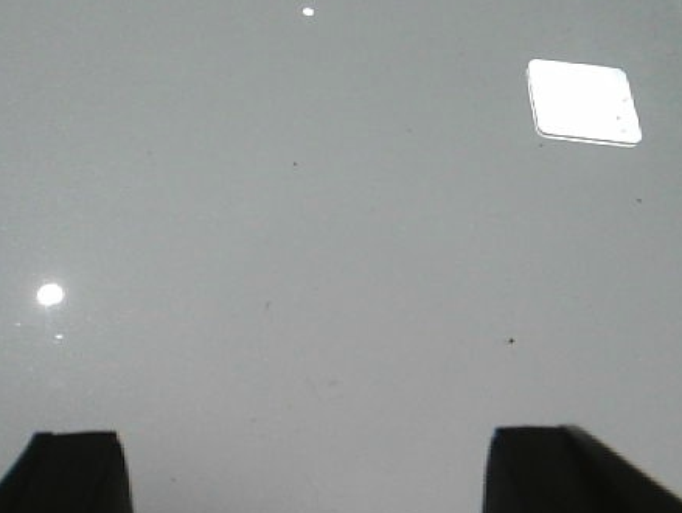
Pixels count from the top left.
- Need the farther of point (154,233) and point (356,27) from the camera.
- point (356,27)
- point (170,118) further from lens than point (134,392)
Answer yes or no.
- yes
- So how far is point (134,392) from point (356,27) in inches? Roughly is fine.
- 14 inches
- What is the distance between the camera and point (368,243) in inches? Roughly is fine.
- 20 inches
